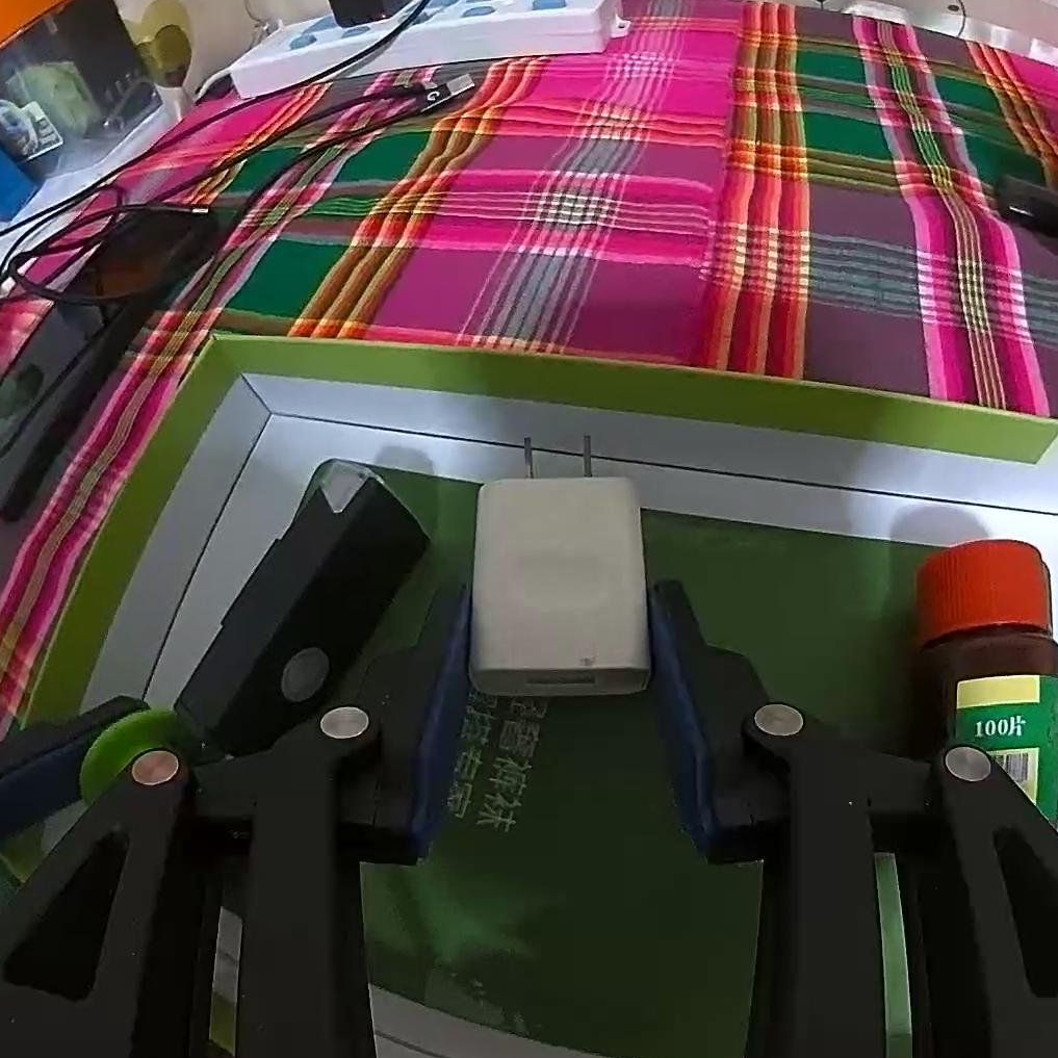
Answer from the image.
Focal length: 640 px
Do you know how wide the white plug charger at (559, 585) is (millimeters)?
32 mm
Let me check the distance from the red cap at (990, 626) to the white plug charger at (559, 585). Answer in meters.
0.078 m
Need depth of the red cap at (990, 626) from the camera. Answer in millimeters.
87 mm
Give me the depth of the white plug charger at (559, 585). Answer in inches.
4.5 in
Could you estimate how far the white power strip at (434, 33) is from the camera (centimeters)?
30.0 cm
